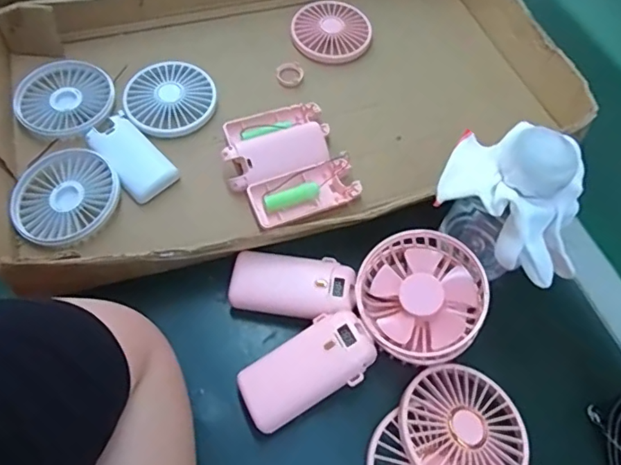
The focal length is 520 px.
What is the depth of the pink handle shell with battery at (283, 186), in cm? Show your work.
Endpoints: (254, 215), (359, 180)
Physical span ≈ 9.6 cm
Span in pixels = sqrt((359 - 254)^2 + (215 - 180)^2) = 111 px
Distance = focal length * physical span / span in pixels = 520 * 9.6 / 111 = 45.0 cm
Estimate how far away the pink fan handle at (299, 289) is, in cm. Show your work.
Endpoints: (229, 283), (353, 294)
Physical span ≈ 9.6 cm
Span in pixels = sqrt((353 - 229)^2 + (294 - 283)^2) = 124 px
Distance = focal length * physical span / span in pixels = 520 * 9.6 / 124 = 40.3 cm
